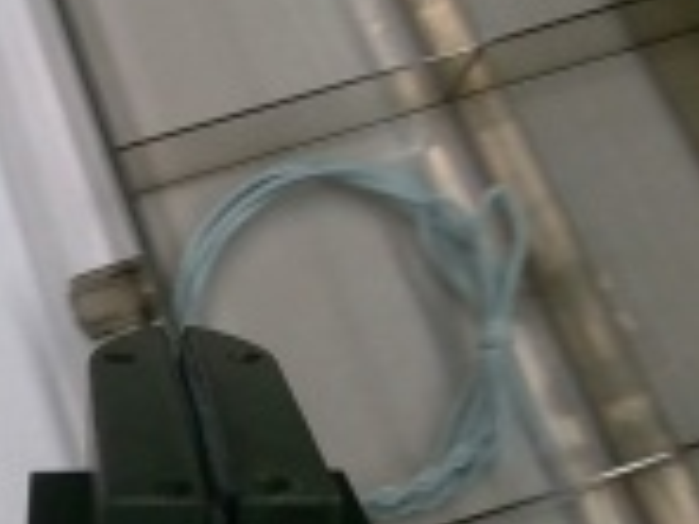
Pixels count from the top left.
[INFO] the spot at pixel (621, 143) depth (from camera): 0.21 meters
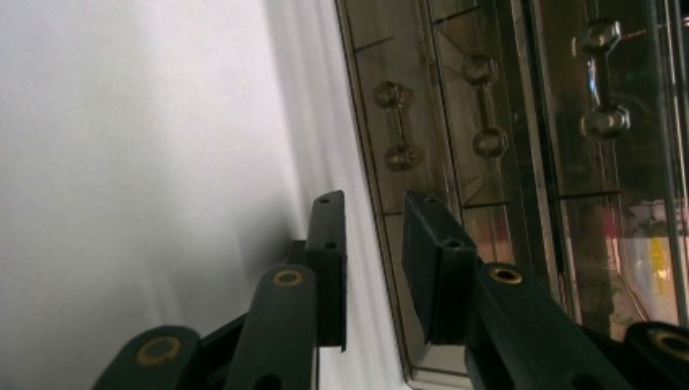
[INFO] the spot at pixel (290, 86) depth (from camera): 0.12 meters
